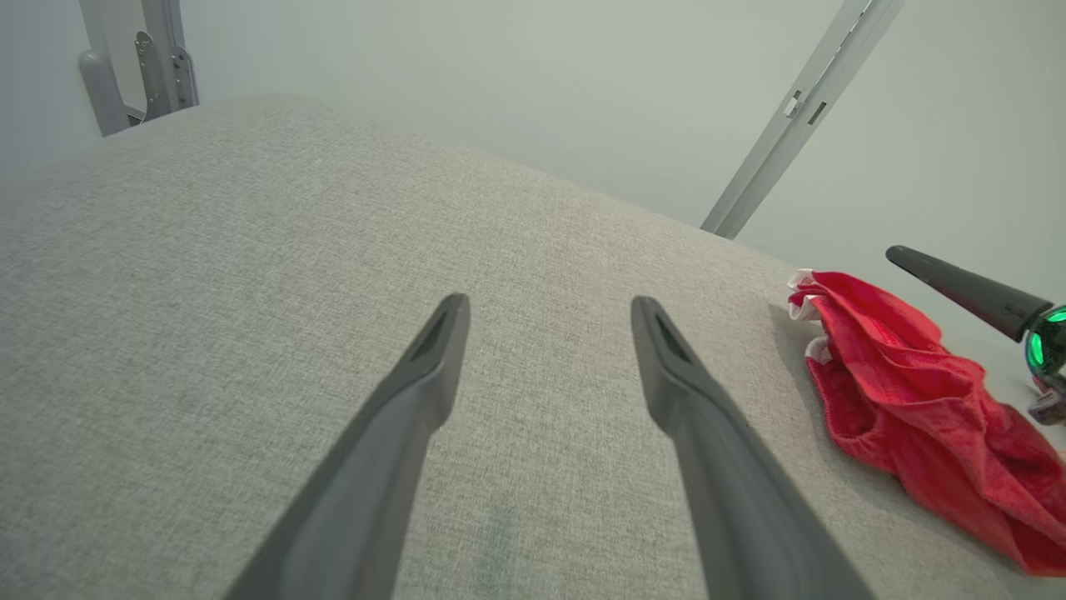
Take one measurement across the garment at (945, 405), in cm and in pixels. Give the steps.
Actual size ≈ 7.5 cm
Endpoints: (895, 477), (976, 362)
Size in pixels = √((976 - 895)² + (477 - 362)²) = 141 px
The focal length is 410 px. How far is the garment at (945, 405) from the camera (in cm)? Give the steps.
Depth = focal length · actual size / size in pixels = 410 · 7.5 / 141 = 21.8 cm
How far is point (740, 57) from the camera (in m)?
0.578
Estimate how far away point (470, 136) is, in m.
0.701
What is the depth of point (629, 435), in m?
0.198
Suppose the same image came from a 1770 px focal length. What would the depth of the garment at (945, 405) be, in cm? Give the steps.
Depth = focal length · actual size / size in pixels = 1770 · 7.5 / 141 = 94.1 cm
